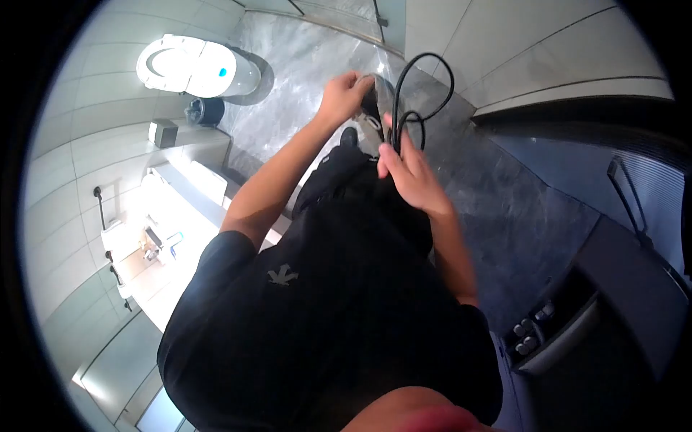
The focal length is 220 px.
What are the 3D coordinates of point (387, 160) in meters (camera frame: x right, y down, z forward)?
(0.034, -0.083, 0.278)

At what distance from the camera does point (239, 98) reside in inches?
53.37

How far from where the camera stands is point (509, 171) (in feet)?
4.03

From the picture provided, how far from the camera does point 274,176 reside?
0.32 metres

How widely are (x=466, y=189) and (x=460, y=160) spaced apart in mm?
205

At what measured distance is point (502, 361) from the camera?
4.647 feet

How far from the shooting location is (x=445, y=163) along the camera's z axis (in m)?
1.29

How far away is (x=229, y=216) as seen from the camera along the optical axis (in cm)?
31.1

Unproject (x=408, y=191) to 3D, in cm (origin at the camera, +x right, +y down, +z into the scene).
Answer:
(6.3, -4.4, 29.2)

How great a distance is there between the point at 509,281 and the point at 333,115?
193.2cm

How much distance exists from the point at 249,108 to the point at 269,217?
5.076ft

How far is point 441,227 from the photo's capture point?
321 mm

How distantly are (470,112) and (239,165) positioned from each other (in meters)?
1.74

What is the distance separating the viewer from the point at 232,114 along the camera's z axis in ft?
4.67

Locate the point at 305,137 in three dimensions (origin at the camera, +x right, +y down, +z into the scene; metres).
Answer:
(-0.087, -0.134, 0.315)

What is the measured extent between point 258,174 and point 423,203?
253 millimetres

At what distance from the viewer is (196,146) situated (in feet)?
4.61
